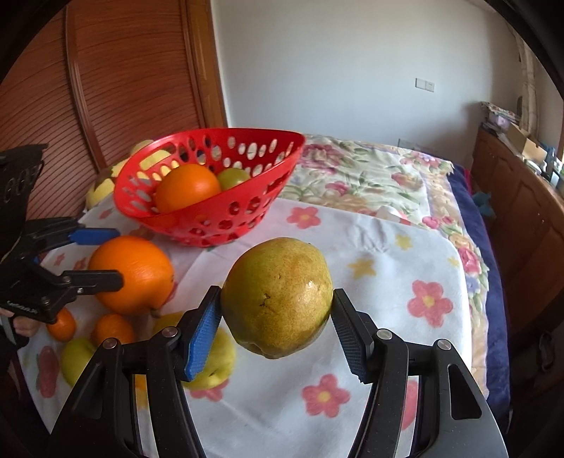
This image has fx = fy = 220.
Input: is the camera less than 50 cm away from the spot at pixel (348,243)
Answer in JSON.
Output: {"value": true}
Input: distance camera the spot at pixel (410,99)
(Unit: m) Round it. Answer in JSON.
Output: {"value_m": 1.29}
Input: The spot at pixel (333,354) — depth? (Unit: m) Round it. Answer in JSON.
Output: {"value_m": 0.15}
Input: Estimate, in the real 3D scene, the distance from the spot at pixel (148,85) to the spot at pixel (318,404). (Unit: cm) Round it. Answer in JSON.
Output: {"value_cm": 121}
